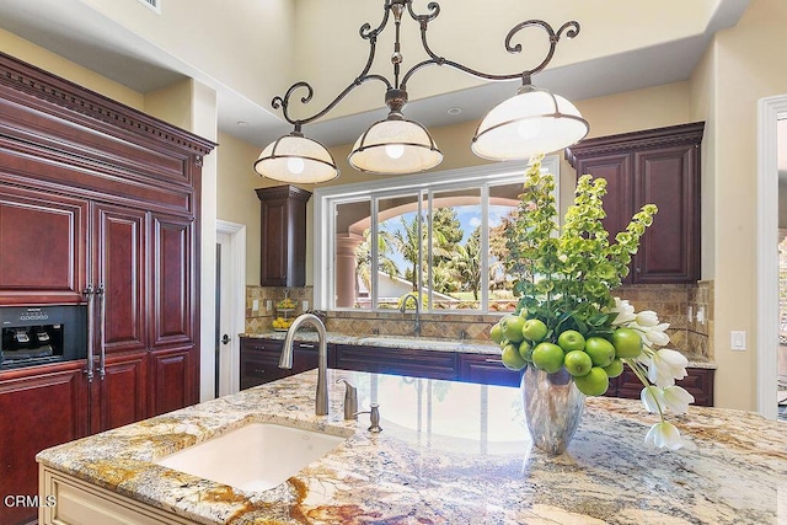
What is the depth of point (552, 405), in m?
1.10
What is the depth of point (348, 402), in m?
1.45
